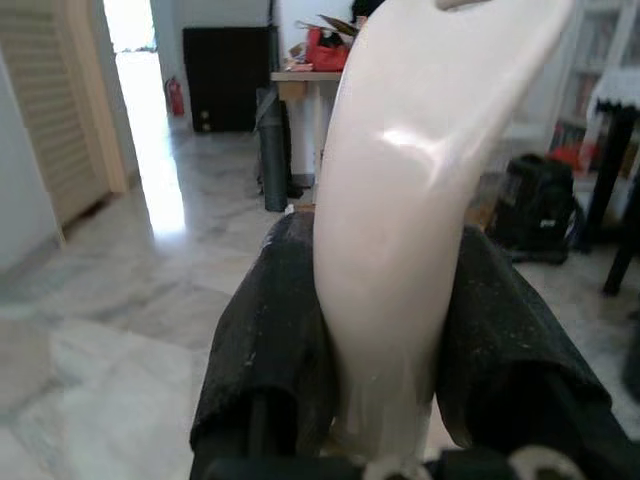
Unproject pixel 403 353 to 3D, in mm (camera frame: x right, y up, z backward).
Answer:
(13, -18, -62)

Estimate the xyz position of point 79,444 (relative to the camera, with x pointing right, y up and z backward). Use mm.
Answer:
(-544, -473, -910)

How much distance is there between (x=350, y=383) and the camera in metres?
0.065

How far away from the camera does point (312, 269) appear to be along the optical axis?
69 mm

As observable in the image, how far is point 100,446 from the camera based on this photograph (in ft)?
2.969

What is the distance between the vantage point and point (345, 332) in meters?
0.062

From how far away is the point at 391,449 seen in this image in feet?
0.221

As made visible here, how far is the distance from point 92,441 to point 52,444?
8.7 centimetres

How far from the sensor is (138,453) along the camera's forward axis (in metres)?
0.889

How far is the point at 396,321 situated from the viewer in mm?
59

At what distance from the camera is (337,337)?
63mm

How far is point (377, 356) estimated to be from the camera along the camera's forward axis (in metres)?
0.062

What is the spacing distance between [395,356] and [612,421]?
0.147 ft

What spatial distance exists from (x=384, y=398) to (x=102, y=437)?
1.090 m

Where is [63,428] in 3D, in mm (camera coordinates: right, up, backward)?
(-601, -453, -943)
